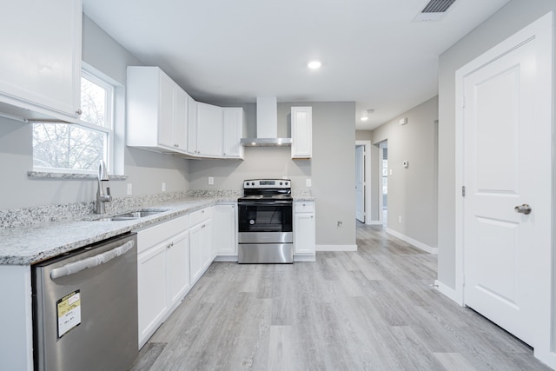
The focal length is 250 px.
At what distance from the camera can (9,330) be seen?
0.90m

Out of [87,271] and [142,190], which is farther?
[142,190]

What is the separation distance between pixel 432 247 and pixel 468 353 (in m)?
2.50

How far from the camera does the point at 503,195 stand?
1884mm

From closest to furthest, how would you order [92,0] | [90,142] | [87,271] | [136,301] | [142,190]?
[87,271] → [136,301] → [92,0] → [90,142] → [142,190]

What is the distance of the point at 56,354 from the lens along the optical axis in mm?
972

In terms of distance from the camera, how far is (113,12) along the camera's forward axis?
6.35ft

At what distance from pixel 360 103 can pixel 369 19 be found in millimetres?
2252

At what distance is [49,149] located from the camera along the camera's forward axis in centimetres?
174

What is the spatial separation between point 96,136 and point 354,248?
3.68 metres

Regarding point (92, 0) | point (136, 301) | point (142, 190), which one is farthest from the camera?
point (142, 190)

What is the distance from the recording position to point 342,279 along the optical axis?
9.55 feet

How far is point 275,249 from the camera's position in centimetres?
347

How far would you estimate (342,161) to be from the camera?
13.3 ft

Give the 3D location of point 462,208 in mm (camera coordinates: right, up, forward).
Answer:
(1678, -213, 2283)

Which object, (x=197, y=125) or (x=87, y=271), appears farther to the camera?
(x=197, y=125)

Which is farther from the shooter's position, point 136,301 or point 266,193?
point 266,193

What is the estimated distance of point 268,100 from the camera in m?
3.82

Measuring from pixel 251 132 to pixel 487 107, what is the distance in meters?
2.98

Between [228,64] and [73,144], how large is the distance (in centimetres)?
170

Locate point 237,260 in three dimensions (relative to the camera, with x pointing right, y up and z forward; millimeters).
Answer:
(-569, -1052, 3537)

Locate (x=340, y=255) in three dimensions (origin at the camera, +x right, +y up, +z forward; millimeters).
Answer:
(969, -1069, 3865)

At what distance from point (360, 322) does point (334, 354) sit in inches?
18.3
